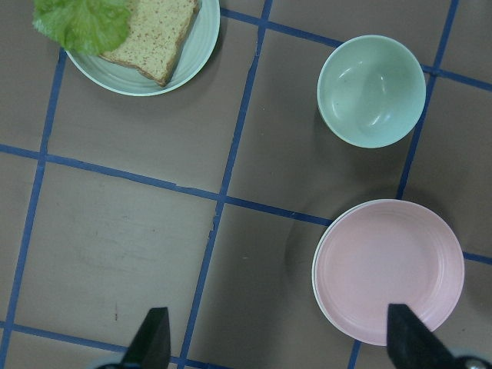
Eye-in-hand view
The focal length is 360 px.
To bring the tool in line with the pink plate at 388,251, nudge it right.
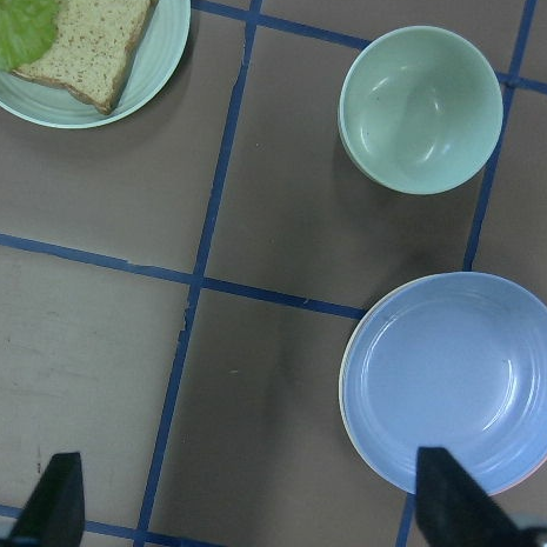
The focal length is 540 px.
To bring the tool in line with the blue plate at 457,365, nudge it right.
